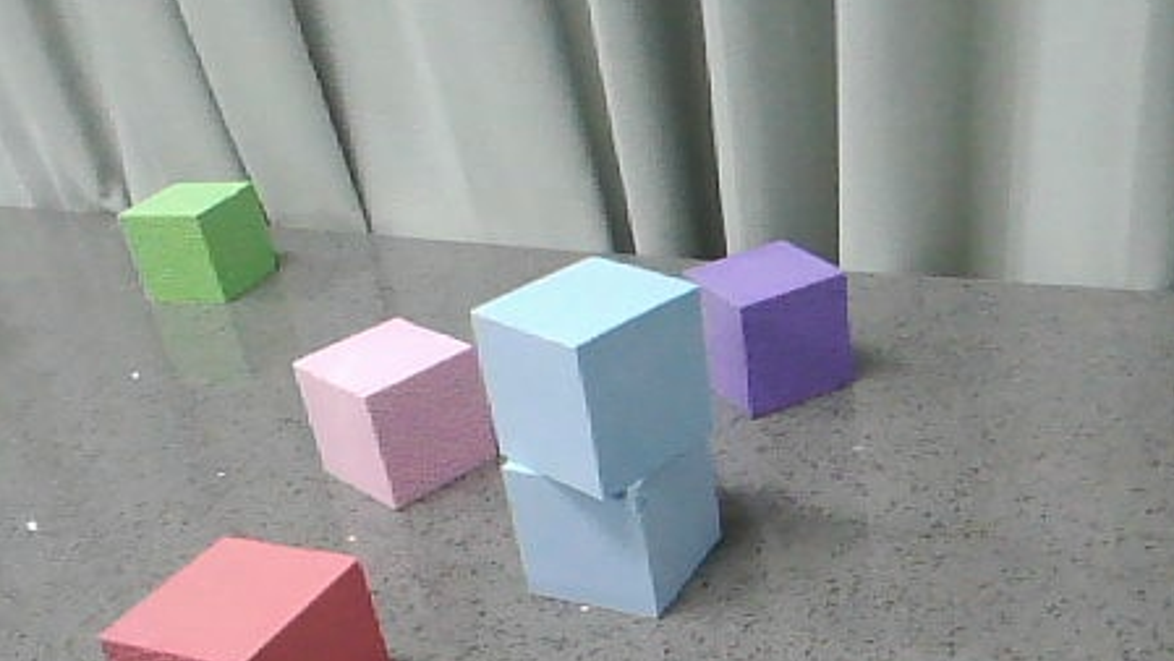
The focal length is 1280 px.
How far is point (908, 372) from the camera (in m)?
0.651
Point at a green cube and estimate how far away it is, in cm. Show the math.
Pixel: (197, 236)
Endpoints: (137, 263), (264, 221)
Span in the image = sqrt((264 - 137)^2 + (263 - 221)^2) = 134 px
Physical span ≈ 8.3 cm
Depth = focal length * physical span / span in the image = 1280 * 8.3 / 134 = 79.3 cm
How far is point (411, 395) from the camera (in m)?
0.578
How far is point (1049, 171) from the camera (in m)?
0.705
